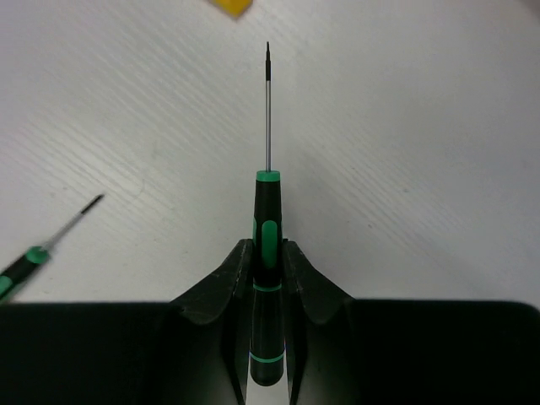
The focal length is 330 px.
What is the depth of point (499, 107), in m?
0.16
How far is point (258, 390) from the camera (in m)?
0.20
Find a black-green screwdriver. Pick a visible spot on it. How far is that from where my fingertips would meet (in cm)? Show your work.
Where the fingertips would meet: pixel (267, 247), depth ≈ 14.9 cm
Black-green screwdriver: pixel (267, 332), depth ≈ 13.2 cm
Ahead = object depth - fingertip depth = 13.2 - 14.9 = -1.7 cm
Right of the fingertips ≈ 0.0 cm
Down from the fingertips ≈ 3.2 cm
Total distance = √(ahead² + right² + down²) = √((-1.7)² + 0.0² + 3.2²) = 3.6 cm
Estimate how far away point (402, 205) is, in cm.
17.2
